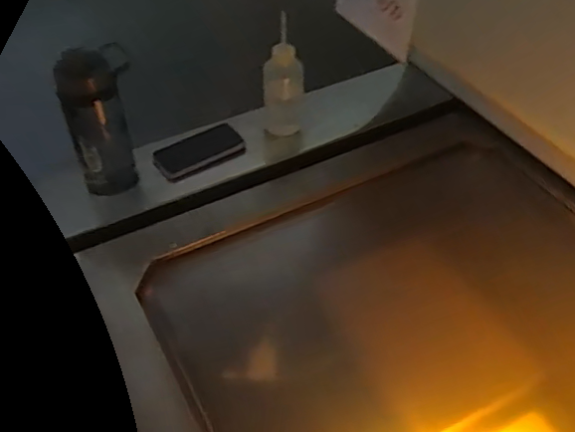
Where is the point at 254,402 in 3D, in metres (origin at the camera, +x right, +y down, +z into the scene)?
(-0.058, 0.323, 0.974)

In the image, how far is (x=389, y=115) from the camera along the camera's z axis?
1.080 meters

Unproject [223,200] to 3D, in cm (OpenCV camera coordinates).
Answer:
(-10.5, -2.5, 91.6)

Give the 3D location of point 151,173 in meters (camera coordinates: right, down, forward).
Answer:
(-0.228, -0.071, 0.943)

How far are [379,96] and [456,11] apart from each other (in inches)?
12.86

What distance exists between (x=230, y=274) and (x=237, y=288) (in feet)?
0.103

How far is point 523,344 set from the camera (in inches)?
40.39

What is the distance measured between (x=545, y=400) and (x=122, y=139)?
0.857 m

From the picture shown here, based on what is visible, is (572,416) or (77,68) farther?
(572,416)

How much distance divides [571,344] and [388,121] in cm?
51.5

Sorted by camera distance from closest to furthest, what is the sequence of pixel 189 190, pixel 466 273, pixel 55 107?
pixel 55 107
pixel 189 190
pixel 466 273

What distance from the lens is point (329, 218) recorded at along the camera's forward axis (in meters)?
0.961

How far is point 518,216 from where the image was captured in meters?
0.973

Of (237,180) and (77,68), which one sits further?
(237,180)

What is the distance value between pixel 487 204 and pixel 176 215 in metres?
0.531

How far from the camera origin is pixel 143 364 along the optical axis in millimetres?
749

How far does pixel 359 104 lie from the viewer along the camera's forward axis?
1.090 meters

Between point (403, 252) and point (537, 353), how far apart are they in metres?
0.311

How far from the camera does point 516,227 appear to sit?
0.981 meters

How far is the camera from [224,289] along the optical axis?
941 mm

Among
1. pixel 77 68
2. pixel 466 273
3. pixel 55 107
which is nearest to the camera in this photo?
pixel 77 68

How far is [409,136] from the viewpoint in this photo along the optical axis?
102.9 cm
